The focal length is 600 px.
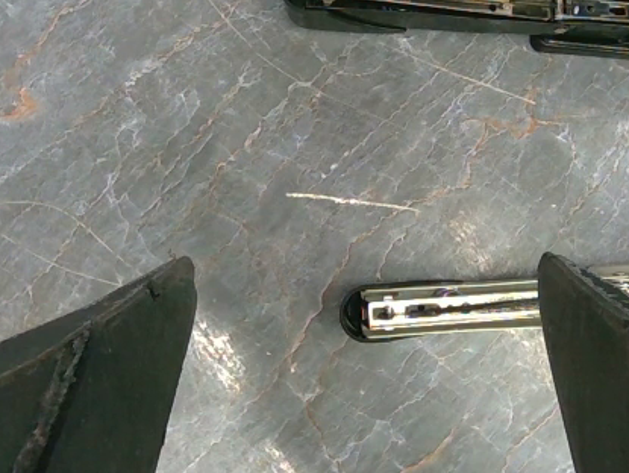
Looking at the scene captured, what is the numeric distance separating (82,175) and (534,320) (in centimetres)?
23.3

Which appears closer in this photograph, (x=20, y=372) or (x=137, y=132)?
(x=20, y=372)

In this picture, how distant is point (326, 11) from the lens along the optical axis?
28.4 centimetres

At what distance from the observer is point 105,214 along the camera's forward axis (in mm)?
298

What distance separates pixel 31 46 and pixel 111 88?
43 millimetres

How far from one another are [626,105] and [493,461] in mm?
209

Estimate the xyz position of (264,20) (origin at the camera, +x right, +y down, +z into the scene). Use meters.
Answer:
(-0.026, -0.111, 0.303)

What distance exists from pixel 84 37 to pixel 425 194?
188 millimetres

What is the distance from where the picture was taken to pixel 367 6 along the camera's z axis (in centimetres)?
28.4

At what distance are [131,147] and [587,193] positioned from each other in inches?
9.51

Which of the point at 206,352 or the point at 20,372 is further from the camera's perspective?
the point at 206,352

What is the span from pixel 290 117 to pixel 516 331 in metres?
0.164

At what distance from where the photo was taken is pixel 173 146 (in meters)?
0.300

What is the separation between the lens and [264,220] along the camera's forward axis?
0.303m

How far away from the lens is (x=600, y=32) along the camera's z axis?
0.295 m

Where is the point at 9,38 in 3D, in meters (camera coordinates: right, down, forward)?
(-0.147, -0.096, 0.295)

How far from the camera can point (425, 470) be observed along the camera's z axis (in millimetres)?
308

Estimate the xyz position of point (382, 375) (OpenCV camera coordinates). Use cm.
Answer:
(3.5, 7.0, 30.6)

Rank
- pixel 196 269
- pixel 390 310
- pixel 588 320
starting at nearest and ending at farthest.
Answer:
pixel 588 320
pixel 390 310
pixel 196 269

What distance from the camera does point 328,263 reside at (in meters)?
0.305

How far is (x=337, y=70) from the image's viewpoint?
0.306m

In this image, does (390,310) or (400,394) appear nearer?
(390,310)

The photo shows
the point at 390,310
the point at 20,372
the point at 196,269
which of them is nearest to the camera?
the point at 20,372
